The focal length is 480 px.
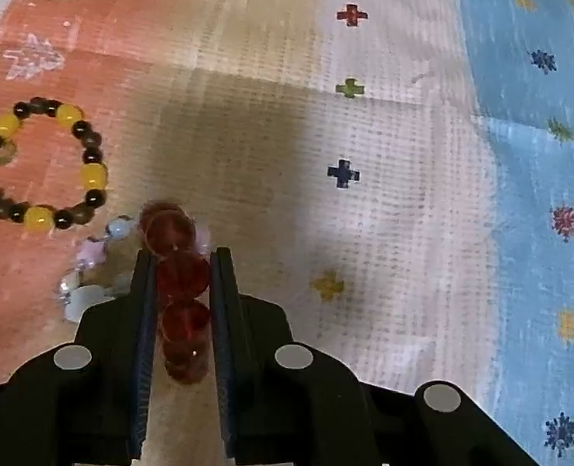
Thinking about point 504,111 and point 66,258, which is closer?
point 66,258

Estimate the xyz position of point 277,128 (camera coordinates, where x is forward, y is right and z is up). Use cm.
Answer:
(24.9, -0.5, 5.5)

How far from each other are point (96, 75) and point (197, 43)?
63 mm

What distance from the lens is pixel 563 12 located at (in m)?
0.325

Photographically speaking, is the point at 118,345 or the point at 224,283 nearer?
the point at 118,345

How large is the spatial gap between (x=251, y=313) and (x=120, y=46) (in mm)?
224

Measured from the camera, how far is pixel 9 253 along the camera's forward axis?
0.203 metres

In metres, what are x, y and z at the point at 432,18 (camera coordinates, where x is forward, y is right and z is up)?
(0.297, 0.106, 0.142)

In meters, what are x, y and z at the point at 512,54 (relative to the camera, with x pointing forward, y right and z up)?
(0.293, 0.164, 0.114)

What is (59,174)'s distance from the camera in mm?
223

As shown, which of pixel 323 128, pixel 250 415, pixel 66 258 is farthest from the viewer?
pixel 323 128

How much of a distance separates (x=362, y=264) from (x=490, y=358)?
0.081 metres

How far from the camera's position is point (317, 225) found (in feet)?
0.756

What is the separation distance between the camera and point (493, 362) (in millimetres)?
213

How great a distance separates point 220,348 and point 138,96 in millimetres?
195

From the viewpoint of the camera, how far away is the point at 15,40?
9.93 inches

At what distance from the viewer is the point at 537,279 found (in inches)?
9.19

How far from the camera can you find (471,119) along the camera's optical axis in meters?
0.265

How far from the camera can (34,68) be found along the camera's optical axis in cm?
24.6

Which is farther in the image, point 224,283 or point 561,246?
point 561,246

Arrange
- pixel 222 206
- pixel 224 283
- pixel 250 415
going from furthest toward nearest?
pixel 222 206 > pixel 224 283 > pixel 250 415

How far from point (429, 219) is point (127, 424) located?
0.645ft

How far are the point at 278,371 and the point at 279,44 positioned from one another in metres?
0.235
